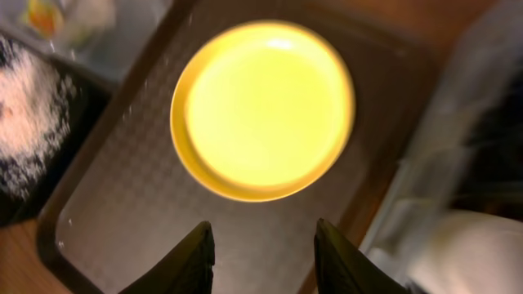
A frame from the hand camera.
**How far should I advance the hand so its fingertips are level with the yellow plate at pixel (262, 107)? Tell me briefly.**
Around 8.1 inches forward.

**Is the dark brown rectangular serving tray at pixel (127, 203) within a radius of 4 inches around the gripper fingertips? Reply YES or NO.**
NO

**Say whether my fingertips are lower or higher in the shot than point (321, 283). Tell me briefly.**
The fingertips are higher in the shot.

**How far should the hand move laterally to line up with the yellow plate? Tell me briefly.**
Looks like 0.1 inches right.

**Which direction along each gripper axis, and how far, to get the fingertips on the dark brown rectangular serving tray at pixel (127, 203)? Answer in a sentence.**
Move 5.9 inches left, 4.4 inches down and 6.8 inches forward.

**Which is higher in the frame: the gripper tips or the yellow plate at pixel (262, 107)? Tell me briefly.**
The yellow plate at pixel (262, 107) is higher in the frame.

